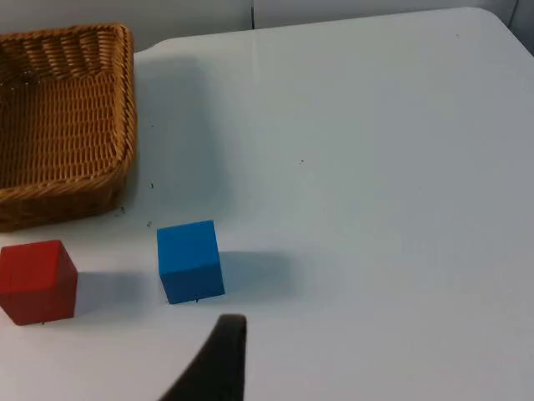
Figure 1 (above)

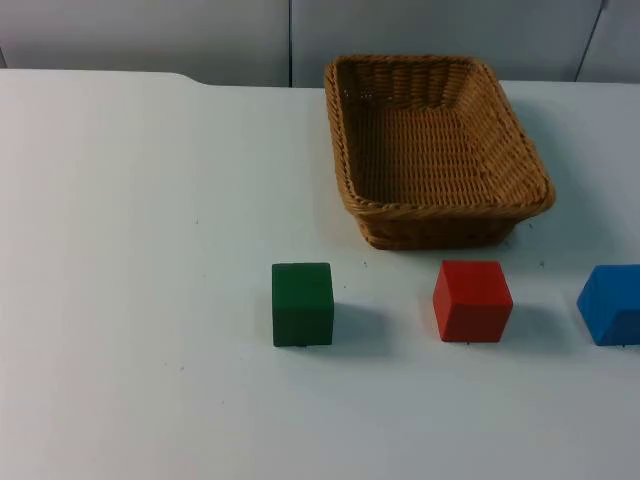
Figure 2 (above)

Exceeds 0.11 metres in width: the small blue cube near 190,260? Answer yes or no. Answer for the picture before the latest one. no
